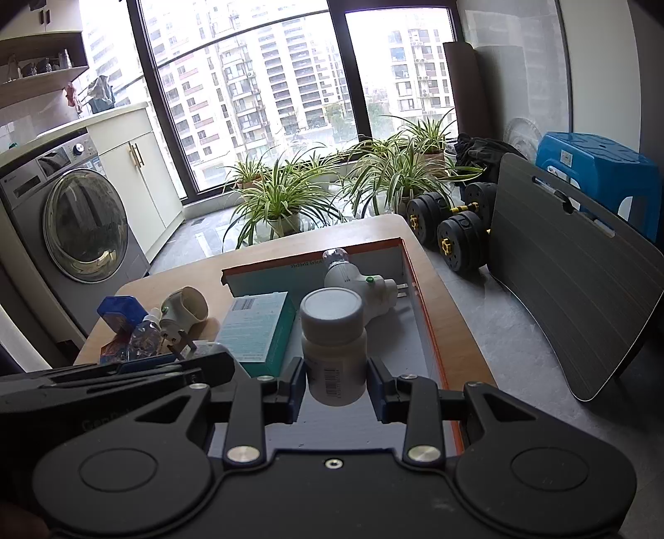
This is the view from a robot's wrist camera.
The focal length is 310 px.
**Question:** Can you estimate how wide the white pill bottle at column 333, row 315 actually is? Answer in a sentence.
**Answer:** The white pill bottle at column 333, row 315 has a width of 2.6 cm.

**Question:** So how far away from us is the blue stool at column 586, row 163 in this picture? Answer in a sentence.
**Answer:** From the viewpoint of this photo, the blue stool at column 586, row 163 is 43.2 cm away.

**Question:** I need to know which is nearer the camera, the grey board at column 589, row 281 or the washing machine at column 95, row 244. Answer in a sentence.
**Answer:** Comparing how far the grey board at column 589, row 281 and the washing machine at column 95, row 244 are from the camera, the nearer is the grey board.

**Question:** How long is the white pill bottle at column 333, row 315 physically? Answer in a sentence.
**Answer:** Based on the photo, the length of the white pill bottle at column 333, row 315 is estimated at 5.3 cm.

